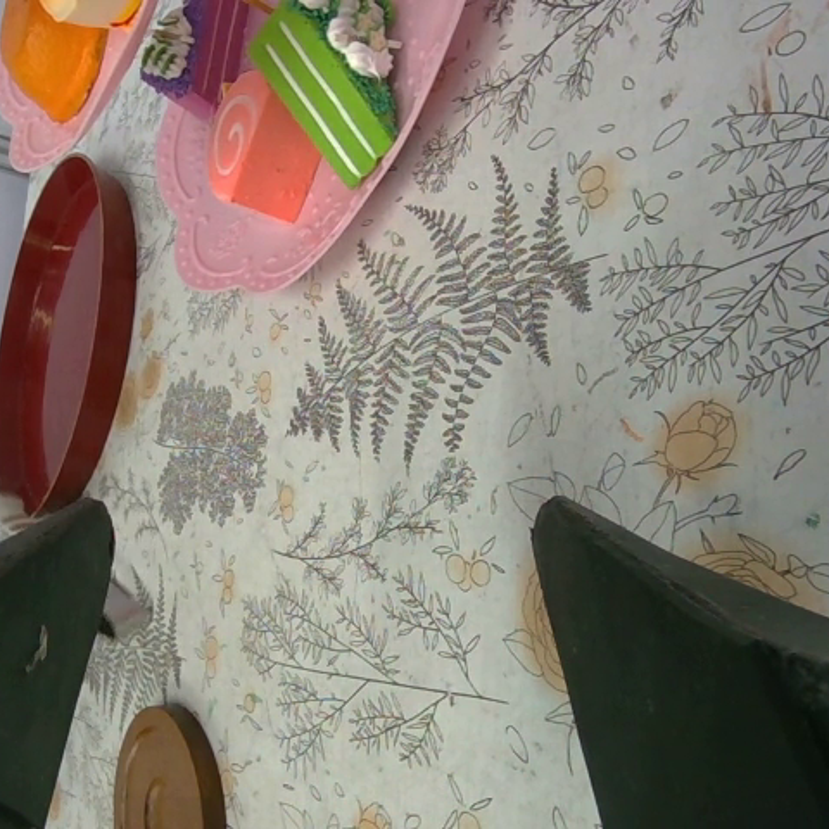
What is the current distance between the fingertips and the brown saucer @ (170, 784)? Answer in a sentence.
Answer: The gap from the gripper tips to the brown saucer @ (170, 784) is around 10.9 inches.
Which way should the end effector shift to line up with the pink pastry @ (261, 154), left or right? Answer in a sentence.
Answer: In this image, the pink pastry @ (261, 154) sits on the gripper's left.
Work out how far the pink pastry @ (261, 154) is from the camera's viewpoint. Answer in a sentence.
Answer: The pink pastry @ (261, 154) has a depth from the camera of 12.6 inches.
